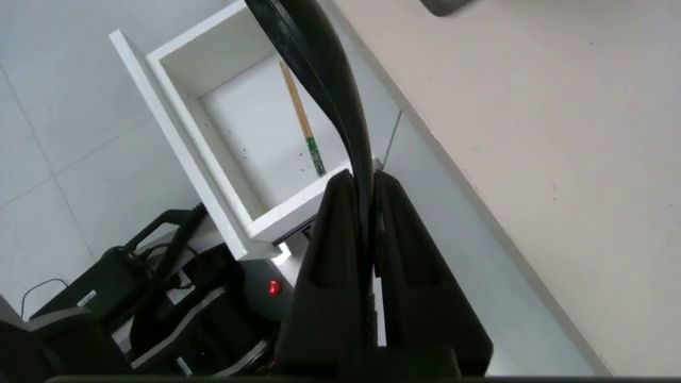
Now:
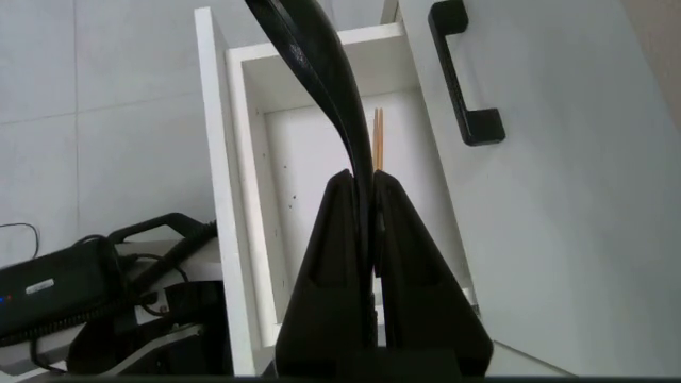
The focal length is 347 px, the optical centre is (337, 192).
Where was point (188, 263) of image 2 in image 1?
[192, 241]
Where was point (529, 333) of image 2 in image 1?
[377, 135]
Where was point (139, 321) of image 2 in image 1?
[175, 302]
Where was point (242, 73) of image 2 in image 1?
[164, 70]
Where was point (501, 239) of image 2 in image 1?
hidden
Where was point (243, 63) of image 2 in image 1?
[161, 61]
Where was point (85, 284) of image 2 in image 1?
[120, 284]
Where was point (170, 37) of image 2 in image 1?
[105, 81]
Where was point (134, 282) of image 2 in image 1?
[157, 271]
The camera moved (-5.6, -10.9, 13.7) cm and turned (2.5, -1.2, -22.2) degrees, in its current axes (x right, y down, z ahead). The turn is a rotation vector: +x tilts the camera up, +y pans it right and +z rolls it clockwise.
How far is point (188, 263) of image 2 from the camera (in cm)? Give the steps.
In image 1: (192, 241)
Lens distortion: small
Without the rotation = (192, 241) rotated by (-2.5, 1.2, 22.2) degrees = (189, 199)
Disparity in y = 199 - 263 = -64 px
Pixels from centre = 199 - 192 = 7 px
Depth = (focal length * move down - pixels from centre * move ahead) / disparity = (347 * (-10.9) - 7 * 13.7) / (-64) = (-3782.3 - 95.9) / (-64) = -3878.2 / (-64) = 60.6 cm
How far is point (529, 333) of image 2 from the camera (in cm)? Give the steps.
In image 1: (377, 135)
Lens distortion: small
Without the rotation = (377, 135) rotated by (-2.5, 1.2, 22.2) degrees = (400, 171)
Disparity in y = 171 - 333 = -162 px
Pixels from centre = 171 - 192 = -21 px
Depth = (focal length * move down - pixels from centre * move ahead) / disparity = (347 * (-10.9) - (-21) * 13.7) / (-162) = (-3782.3 - (-287.7)) / (-162) = -3494.6 / (-162) = 21.6 cm
